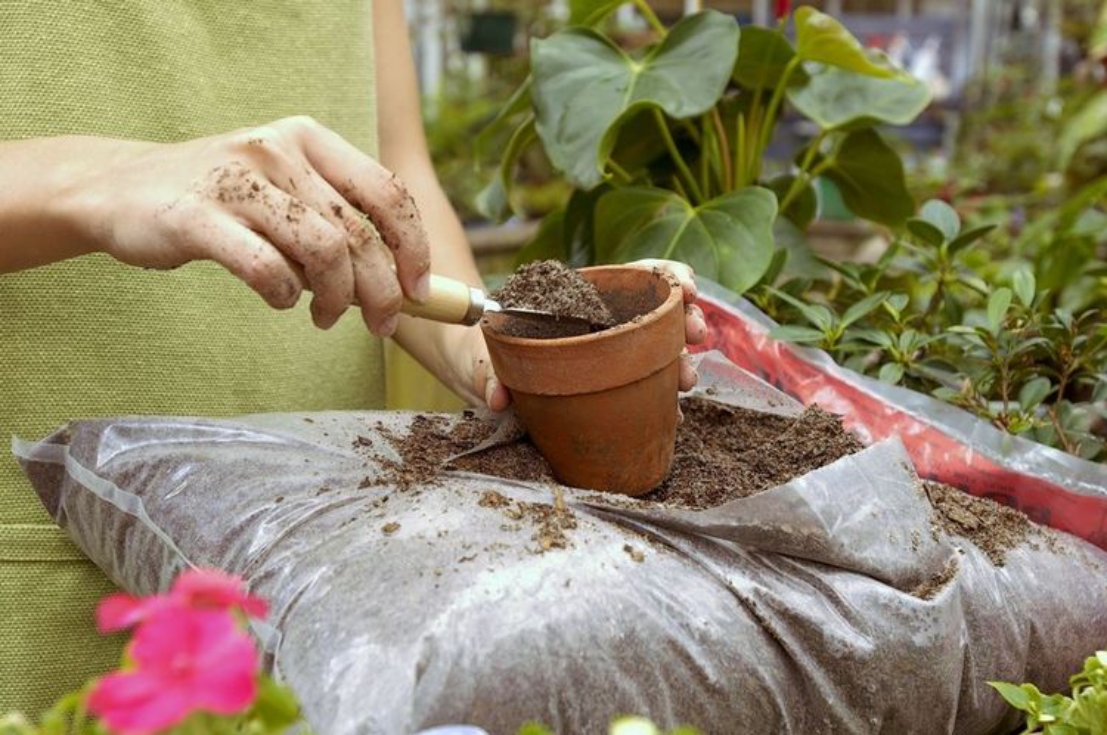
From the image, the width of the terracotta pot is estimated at 9 centimetres.
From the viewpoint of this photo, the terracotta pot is 70 centimetres away.
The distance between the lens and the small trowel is 72 centimetres.
